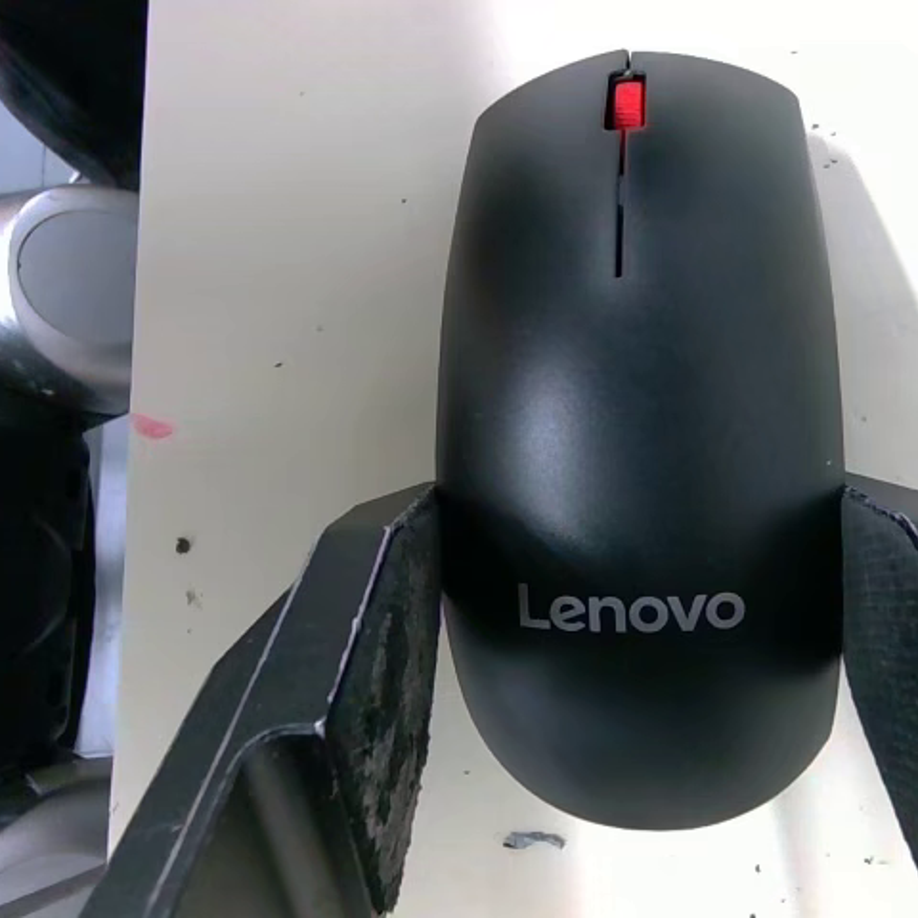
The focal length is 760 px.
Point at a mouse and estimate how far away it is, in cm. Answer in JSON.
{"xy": [641, 429], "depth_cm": 8.6}
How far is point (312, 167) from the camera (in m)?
0.15
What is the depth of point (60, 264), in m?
0.28
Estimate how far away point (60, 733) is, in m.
0.28
